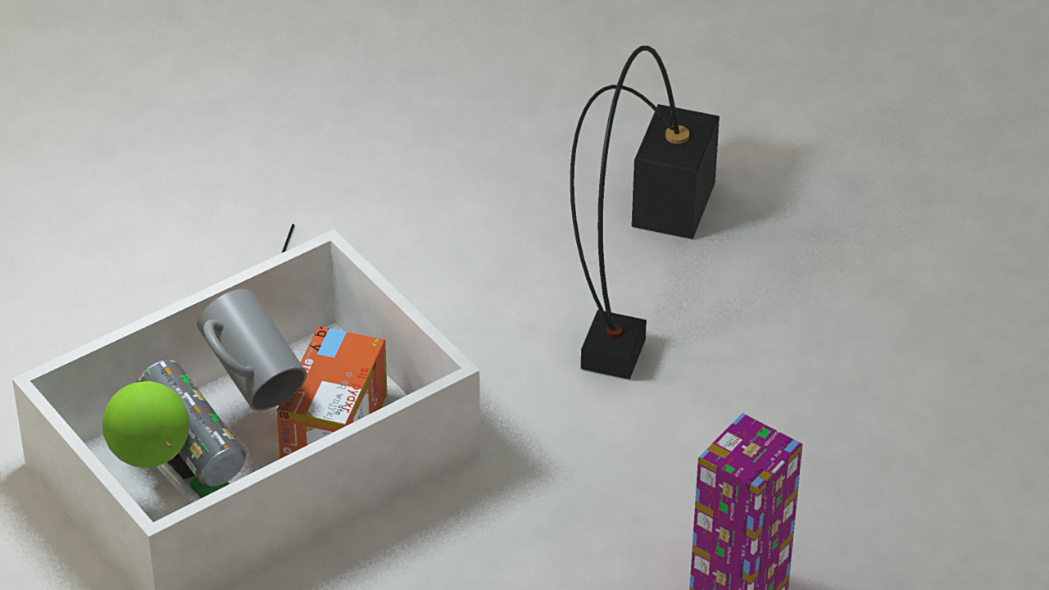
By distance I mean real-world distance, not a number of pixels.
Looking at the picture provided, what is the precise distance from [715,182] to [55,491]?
0.839m

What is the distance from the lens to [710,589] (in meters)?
2.861

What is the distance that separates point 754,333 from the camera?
3176mm

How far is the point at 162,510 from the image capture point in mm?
2977

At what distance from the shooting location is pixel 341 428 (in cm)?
296.2

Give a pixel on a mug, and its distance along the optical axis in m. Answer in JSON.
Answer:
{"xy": [252, 349], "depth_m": 2.934}

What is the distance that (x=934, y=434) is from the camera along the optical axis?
3066 millimetres

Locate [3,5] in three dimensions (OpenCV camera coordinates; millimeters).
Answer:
(-624, -347, 3587)

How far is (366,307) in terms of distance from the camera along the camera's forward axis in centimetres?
309.4

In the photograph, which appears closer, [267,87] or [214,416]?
[214,416]

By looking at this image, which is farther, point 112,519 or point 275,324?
point 275,324

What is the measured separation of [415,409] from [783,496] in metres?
0.384

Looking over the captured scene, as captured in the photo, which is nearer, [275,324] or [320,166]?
[275,324]

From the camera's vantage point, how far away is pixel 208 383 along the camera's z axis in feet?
10.205

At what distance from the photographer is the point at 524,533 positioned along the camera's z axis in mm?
2962

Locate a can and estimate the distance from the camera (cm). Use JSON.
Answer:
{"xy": [205, 430], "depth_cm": 292.3}

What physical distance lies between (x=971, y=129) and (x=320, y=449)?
0.958 m

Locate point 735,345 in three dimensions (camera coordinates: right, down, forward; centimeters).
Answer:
(22.3, 5.3, 316.2)

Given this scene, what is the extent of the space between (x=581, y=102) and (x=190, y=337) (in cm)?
63.4
